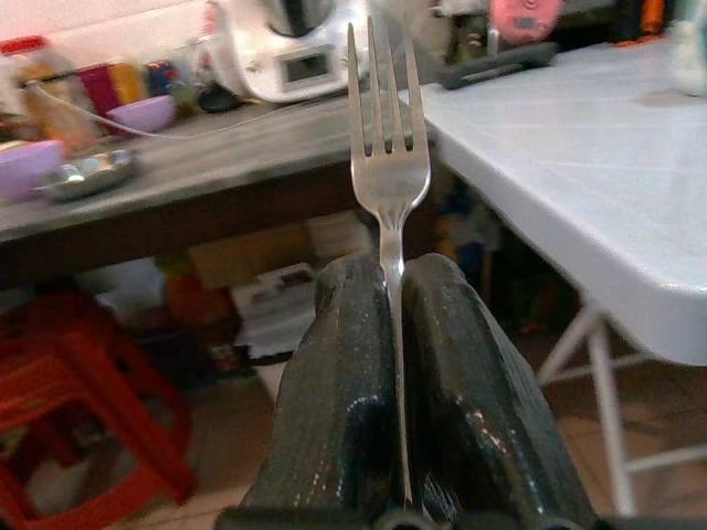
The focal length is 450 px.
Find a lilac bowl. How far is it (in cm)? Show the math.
Position in the image: (150, 115)
Endpoints: (120, 123), (174, 108)
Size in pixels = √((174 − 120)² + (123 − 108)²) = 56 px
Physical size ≈ 11.8 cm
Depth = focal length × physical size / size in pixels = 450 × 11.8 / 56 = 94.8 cm
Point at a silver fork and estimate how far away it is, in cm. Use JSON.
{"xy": [391, 181], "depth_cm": 11.6}
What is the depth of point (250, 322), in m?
1.061
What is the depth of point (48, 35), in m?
1.064
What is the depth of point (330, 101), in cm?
86.1
